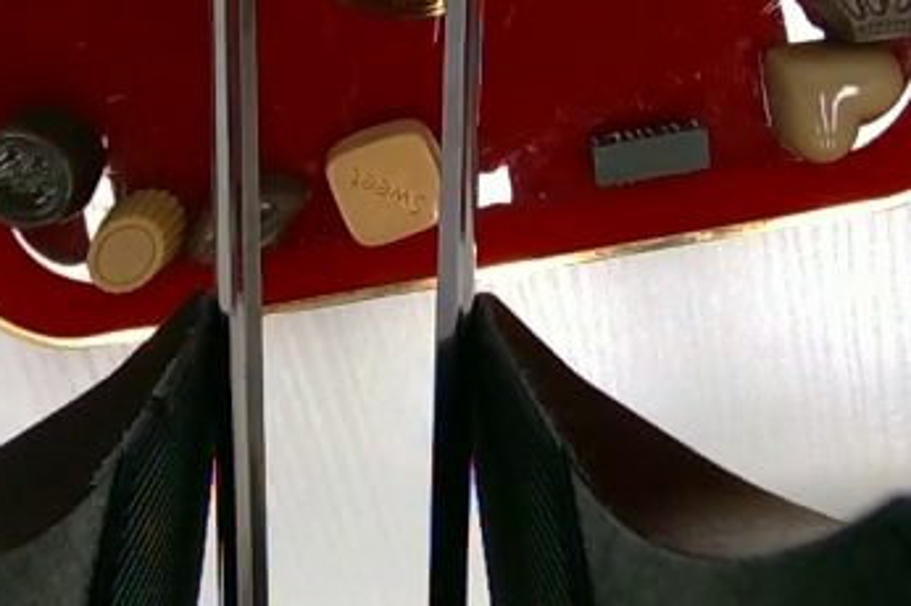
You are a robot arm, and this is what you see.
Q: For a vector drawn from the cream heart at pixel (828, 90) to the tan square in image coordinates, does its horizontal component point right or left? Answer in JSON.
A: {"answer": "left"}
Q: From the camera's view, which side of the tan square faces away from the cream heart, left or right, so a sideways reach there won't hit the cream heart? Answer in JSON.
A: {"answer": "left"}
